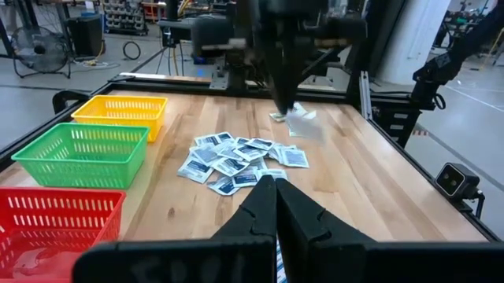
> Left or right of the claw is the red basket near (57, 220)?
left
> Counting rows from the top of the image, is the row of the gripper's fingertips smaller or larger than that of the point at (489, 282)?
smaller
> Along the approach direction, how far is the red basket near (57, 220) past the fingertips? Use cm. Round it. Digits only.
15
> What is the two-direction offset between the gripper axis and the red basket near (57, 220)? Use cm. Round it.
left: 24, down: 13
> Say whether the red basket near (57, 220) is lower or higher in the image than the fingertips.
lower
